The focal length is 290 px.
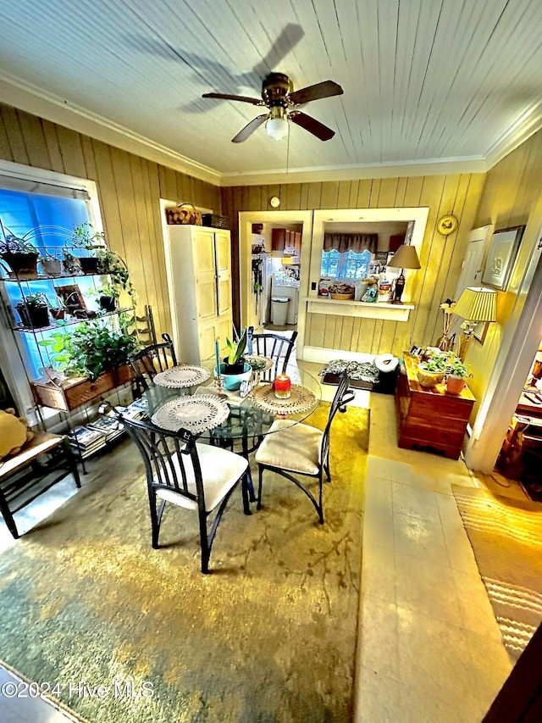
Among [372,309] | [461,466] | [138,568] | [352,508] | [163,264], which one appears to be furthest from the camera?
[372,309]

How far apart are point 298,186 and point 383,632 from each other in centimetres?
434

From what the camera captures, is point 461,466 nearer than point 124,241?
Yes

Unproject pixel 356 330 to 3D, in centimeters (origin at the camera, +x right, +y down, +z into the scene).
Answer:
(123, -45, 420)

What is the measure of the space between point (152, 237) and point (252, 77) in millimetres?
1837

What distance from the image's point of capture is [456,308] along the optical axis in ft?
7.71

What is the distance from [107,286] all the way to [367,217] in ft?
10.2

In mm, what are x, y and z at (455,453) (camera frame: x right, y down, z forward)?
(1529, 759, 2422)

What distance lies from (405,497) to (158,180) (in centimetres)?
373

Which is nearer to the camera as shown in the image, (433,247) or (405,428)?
(405,428)

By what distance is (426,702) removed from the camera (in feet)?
3.67

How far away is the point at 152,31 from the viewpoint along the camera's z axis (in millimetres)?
1372

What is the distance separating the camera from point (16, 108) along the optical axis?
6.12ft

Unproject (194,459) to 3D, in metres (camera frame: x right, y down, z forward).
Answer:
(-0.34, 0.44, 1.30)

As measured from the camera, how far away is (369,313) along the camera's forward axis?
4.02 metres

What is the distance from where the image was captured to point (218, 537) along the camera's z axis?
1774 mm

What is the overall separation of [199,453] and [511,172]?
3.29 meters

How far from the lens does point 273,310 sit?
21.9ft

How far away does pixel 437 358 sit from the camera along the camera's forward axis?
2436 mm

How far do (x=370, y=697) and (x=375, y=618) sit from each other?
0.28 metres

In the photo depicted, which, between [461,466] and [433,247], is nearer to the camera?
[461,466]

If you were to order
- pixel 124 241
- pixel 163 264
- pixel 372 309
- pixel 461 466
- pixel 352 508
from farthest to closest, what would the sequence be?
1. pixel 372 309
2. pixel 163 264
3. pixel 124 241
4. pixel 461 466
5. pixel 352 508

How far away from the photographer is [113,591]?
1.49m
